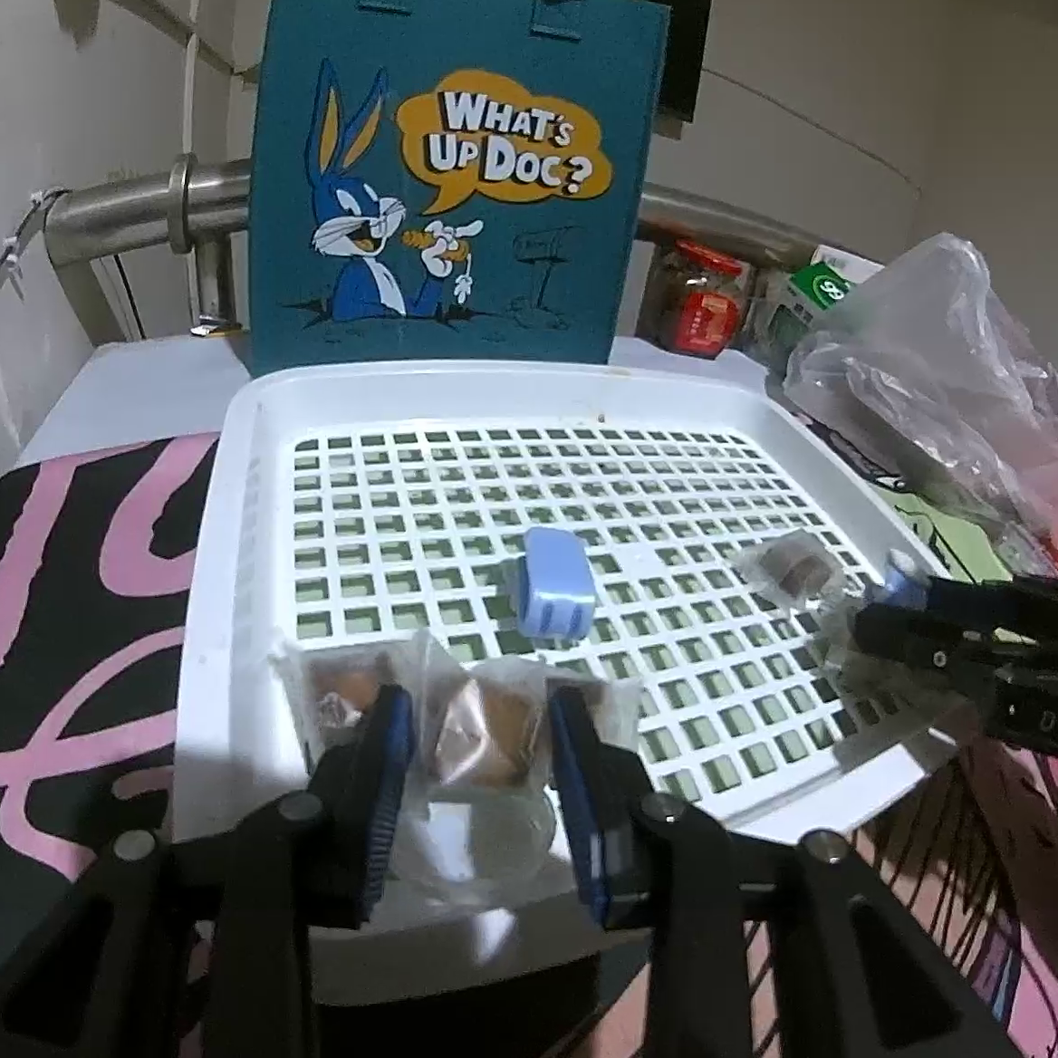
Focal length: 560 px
With respect to the blue clip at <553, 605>, where is the teal bag at <451, 135> in depth from the camera: closer or farther? farther
Given a maximum jaw aperture of 0.4 inches, is the blue clip too wide to be grasped between the jaws? Answer yes or no. yes
Is the white tray at <371, 495> found to the left or right of the blue clip in this wrist-cam image? left
